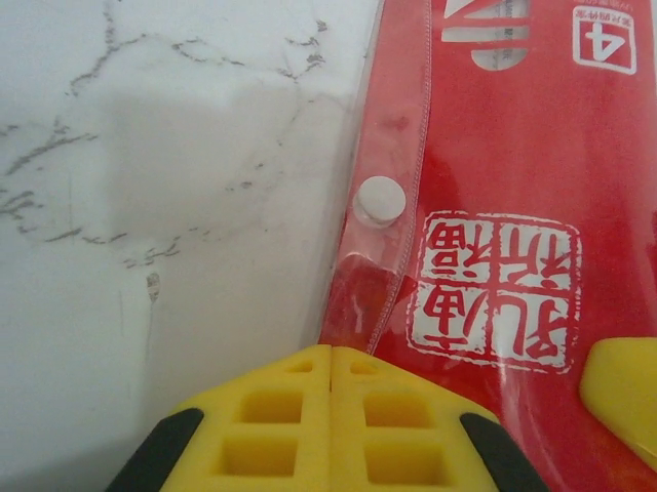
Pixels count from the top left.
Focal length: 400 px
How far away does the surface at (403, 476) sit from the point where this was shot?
6 centimeters
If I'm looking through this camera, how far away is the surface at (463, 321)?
9 centimeters
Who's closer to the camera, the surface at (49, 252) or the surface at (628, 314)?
the surface at (49, 252)
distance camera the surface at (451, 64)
11 centimeters
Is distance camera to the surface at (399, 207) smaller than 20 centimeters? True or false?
true
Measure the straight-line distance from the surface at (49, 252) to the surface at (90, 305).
1 centimeter
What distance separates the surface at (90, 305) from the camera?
7 centimeters
